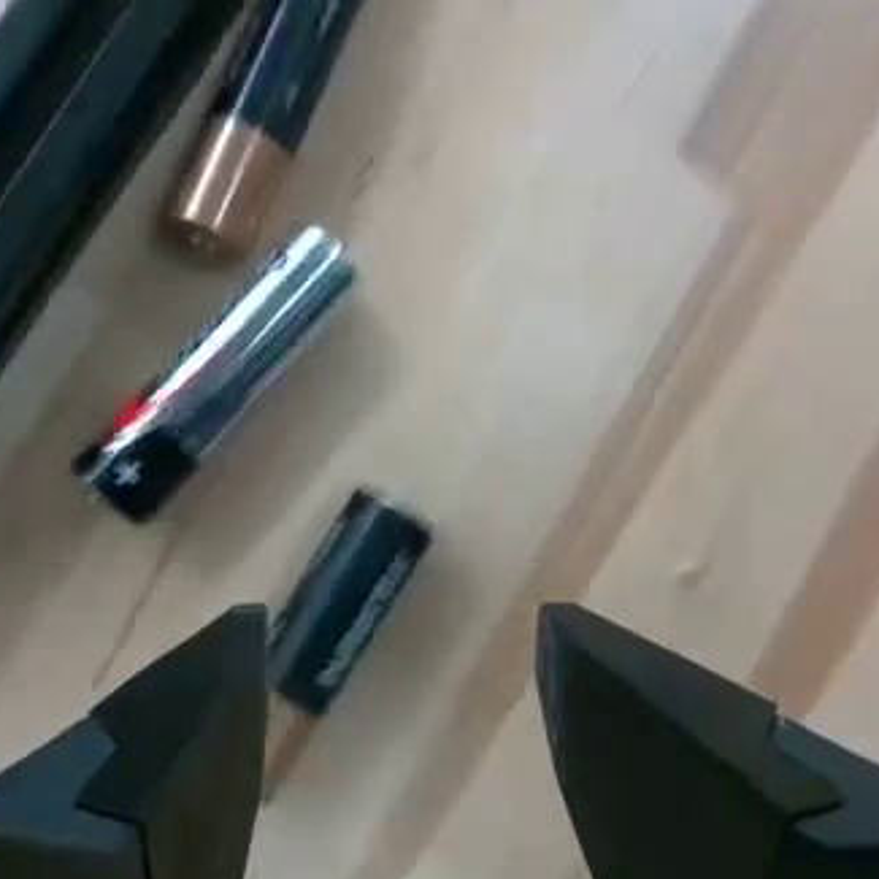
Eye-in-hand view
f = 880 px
Q: Compute the real length of the copper-topped battery @ (231, 185). Roughly is fine.
A: I'd guess 19mm.
Q: How wide do my fingers need to spread to hold the copper-topped battery @ (231, 185)? Roughly is fine.
A: Just about 13mm.
